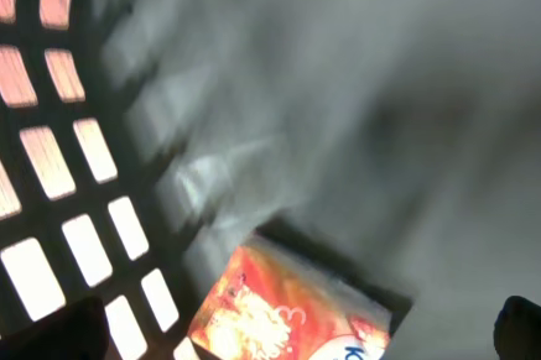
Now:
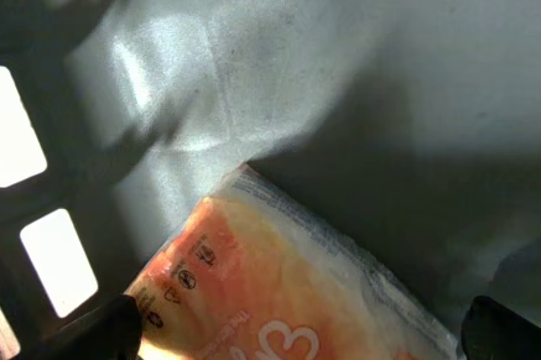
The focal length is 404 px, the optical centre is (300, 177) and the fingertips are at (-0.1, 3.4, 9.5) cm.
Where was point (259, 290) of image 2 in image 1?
[271, 291]
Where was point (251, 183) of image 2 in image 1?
[260, 238]
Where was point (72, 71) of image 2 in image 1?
[156, 193]
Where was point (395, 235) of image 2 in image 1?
[343, 257]
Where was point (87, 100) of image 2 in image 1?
[164, 208]
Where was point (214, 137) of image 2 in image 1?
[236, 218]
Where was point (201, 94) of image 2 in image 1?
[225, 196]
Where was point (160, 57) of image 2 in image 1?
[202, 179]
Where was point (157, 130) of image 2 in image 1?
[203, 218]
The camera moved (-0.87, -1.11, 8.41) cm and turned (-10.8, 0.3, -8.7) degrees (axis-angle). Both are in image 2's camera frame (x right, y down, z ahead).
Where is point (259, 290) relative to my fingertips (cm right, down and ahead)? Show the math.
Same point in image 1: (271, 291)
Lens distortion: small
Corrected for the turn = (271, 291) rotated by (10.8, -0.3, 8.7) degrees = (259, 207)
Disparity in y = 207 - 290 = -83 px
Pixels from centre = 207 - 177 = 30 px
Depth = (focal length * move down - pixels from centre * move ahead) / disparity = (404 * (-1.11) - 30 * 8.41) / (-83) = (-448.44 - 252.3) / (-83) = -700.74 / (-83) = 8.4 cm
Right of the camera = (x - centre x) * depth / focal length = (259 - 300) * 8.4 / 404 = -0.9 cm
Down from the camera = (y - centre y) * depth / focal length = (290 - 177) * 8.4 / 404 = 2.3 cm
From the fingertips = (right, down, depth) - fingertips = (-0.9, 2.3, 8.4) - (-0.1, 3.4, 9.5) = (-0.8, -1.1, -1.1) cm
Between the fingers? maybe
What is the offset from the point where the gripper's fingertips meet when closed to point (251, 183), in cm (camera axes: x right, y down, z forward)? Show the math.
Same point in image 1: (260, 238)
Lens distortion: small
Corrected for the turn = (260, 238) rotated by (10.8, -0.3, 8.7) degrees = (255, 155)
Disparity in y = 155 - 183 = -28 px
Pixels from centre = 155 - 177 = -22 px
Depth = (focal length * move down - pixels from centre * move ahead) / disparity = (404 * (-1.11) - (-22) * 8.41) / (-28) = (-448.44 - (-185.02)) / (-28) = -263.42 / (-28) = 9.4 cm
Right of the camera = (x - centre x) * depth / focal length = (251 - 300) * 9.4 / 404 = -1.1 cm
Down from the camera = (y - centre y) * depth / focal length = (183 - 177) * 9.4 / 404 = 0.1 cm
From the fingertips = (right, down, depth) - fingertips = (-1.1, 0.1, 9.4) - (-0.1, 3.4, 9.5) = (-1.0, -3.3, -0.1) cm
Between the fingers? no
